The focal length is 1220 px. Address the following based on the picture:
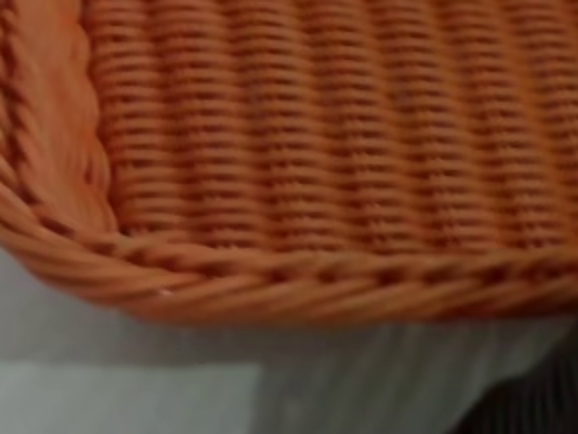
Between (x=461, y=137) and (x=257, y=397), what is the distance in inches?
4.68

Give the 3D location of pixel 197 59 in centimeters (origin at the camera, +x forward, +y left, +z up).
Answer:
(41.9, 3.1, 5.4)

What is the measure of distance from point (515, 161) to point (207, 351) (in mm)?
127

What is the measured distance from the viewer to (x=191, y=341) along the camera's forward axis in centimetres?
37.6

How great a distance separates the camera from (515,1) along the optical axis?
457 mm

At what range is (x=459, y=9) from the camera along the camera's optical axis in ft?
1.477

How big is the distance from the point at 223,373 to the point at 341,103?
10.6 centimetres

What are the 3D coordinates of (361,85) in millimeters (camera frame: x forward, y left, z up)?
(424, -25, 46)

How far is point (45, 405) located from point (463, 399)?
0.416ft

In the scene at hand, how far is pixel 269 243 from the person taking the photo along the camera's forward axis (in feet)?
1.271

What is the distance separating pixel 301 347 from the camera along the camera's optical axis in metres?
0.380

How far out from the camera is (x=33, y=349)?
0.369m

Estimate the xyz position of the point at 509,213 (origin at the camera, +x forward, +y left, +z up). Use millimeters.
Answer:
(407, -74, 1)

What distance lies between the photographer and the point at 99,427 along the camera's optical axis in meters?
0.360

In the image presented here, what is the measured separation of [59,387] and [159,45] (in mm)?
125

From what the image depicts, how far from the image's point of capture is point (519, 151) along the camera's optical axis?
42.1cm

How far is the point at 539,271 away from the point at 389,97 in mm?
130

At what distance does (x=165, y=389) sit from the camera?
1.206ft
